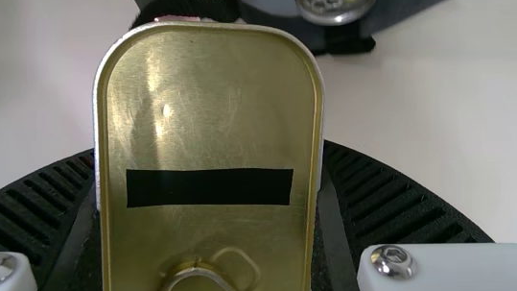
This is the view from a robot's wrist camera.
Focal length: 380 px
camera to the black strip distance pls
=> Around 9.3 cm
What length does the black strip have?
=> Around 4.0 cm
